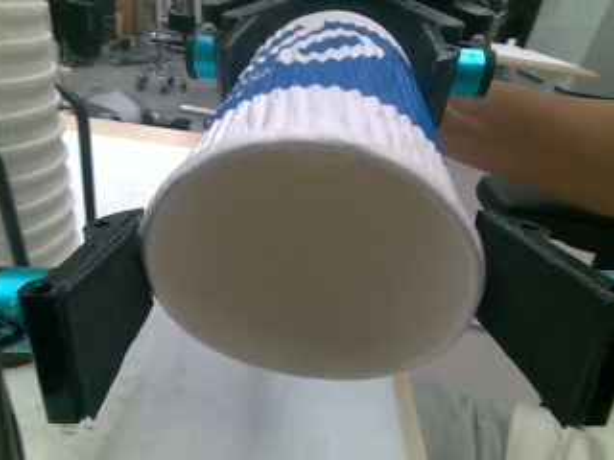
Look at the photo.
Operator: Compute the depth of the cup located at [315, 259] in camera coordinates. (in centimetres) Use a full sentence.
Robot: Measured from the camera, the cup located at [315, 259] is 8.2 cm away.
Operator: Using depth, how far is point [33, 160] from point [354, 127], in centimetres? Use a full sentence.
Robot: The distance separating point [33, 160] and point [354, 127] is roughly 18.0 cm.
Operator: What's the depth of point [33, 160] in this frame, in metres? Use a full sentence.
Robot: From where the picture was taken, point [33, 160] is about 0.186 m away.
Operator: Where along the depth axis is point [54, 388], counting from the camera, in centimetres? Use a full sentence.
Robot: Point [54, 388] has a depth from the camera of 6.7 cm.
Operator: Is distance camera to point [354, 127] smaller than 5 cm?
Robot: No
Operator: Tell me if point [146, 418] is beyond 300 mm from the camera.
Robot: No
